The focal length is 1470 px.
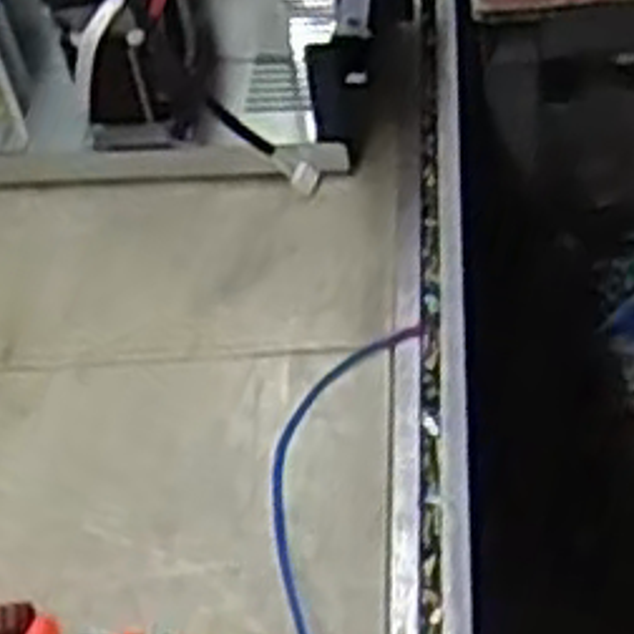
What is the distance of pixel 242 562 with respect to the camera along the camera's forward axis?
73.4 cm

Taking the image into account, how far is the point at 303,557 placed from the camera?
730mm

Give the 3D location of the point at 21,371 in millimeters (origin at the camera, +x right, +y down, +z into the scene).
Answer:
(-167, 30, 851)

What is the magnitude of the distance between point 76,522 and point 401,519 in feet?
0.55

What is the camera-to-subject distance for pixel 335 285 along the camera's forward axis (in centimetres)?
85.0

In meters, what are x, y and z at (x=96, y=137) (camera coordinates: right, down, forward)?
(-0.141, -0.116, 0.956)

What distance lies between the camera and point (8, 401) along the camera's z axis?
83.5cm

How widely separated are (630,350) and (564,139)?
222 mm

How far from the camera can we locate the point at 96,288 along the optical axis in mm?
889

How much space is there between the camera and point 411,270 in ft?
2.84

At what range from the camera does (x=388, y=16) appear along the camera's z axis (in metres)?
0.96

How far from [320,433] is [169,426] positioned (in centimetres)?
8.6

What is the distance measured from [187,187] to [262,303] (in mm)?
112

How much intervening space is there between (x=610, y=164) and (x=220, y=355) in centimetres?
66.4

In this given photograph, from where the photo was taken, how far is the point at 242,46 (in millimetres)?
1039

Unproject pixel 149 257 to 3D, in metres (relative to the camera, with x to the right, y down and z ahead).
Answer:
(-0.101, -0.036, 0.901)

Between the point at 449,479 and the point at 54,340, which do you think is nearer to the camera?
the point at 449,479

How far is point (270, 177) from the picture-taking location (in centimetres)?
91.2

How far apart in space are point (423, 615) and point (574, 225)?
0.74 meters
